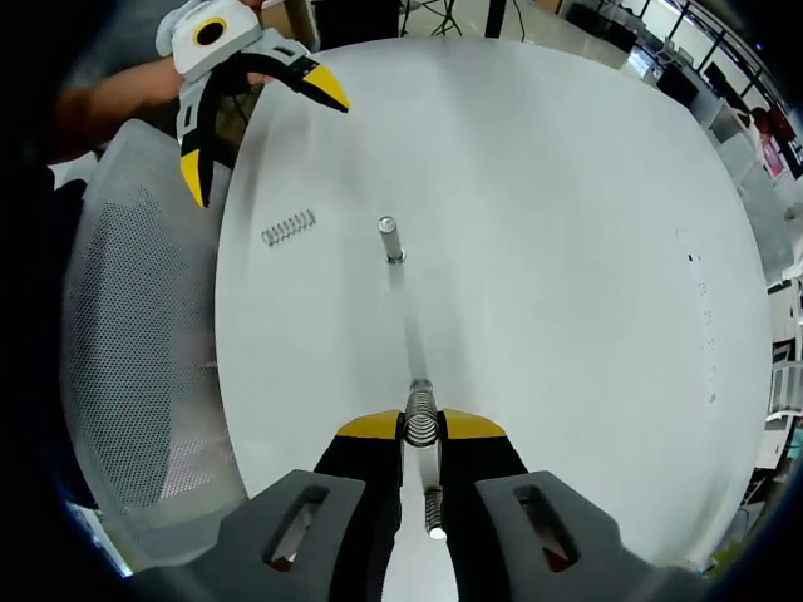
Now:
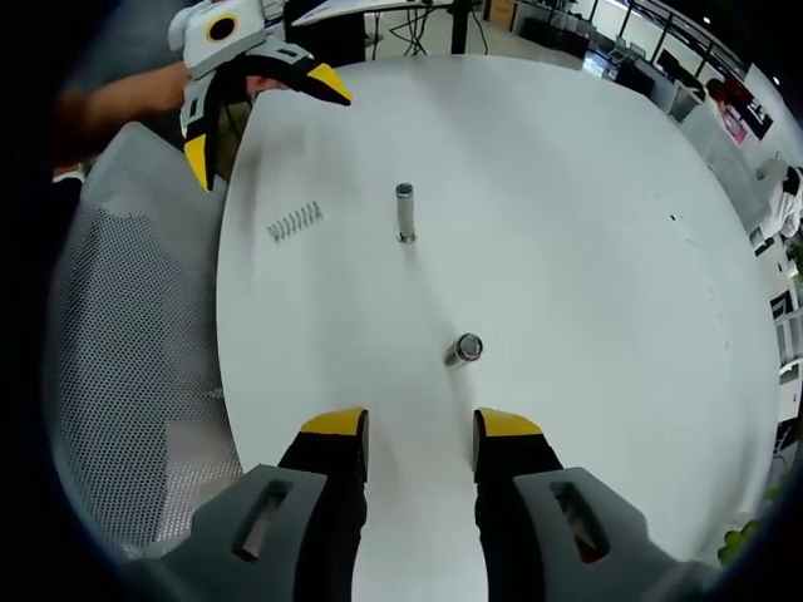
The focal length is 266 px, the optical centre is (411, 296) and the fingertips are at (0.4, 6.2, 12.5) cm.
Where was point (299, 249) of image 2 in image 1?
[292, 256]
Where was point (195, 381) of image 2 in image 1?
[193, 358]
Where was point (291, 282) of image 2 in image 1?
[282, 291]
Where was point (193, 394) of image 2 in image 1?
[191, 369]
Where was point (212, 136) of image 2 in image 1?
[207, 148]
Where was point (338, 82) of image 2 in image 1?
[335, 87]
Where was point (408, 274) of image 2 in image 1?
[393, 293]
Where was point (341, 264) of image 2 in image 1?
[330, 278]
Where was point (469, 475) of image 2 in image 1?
[435, 478]
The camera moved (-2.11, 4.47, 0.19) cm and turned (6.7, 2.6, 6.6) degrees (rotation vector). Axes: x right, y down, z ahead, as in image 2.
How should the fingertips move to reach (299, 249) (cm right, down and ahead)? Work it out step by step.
In image 1: (292, 256)
Lens distortion: small
With the camera's turn undone = (292, 256) rotated by (-6.7, -2.6, -6.6) degrees = (276, 302)
Disparity in y = 302 - 249 = 53 px
Pixels from centre = 302 - 296 = 6 px
Depth = (focal length * move down - pixels from centre * move ahead) / disparity = (266 * 4.47 - 6 * 0.19) / 53 = (1189.02 - 1.14) / 53 = 1187.88 / 53 = 22.4 cm
Right of the camera ≈ -10.2 cm
Down from the camera ≈ -4.3 cm
Offset = (right, down, depth) - fingertips = (-10.2, -4.3, 22.4) - (0.4, 6.2, 12.5) = (-10.6, -10.5, 9.9) cm
Would closing now pinch that exact spot? no
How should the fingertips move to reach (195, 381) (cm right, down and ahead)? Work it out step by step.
In image 1: (193, 358)
Lens distortion: too large to triangulate
Depth by eye ≈ 18.1 cm
Right of the camera ≈ -20.8 cm
Down from the camera ≈ 8.2 cm
Offset = (right, down, depth) - fingertips = (-20.8, 8.2, 18.1) - (0.4, 6.2, 12.5) = (-21.2, 2.0, 5.6) cm
Would closing now pinch that exact spot? no
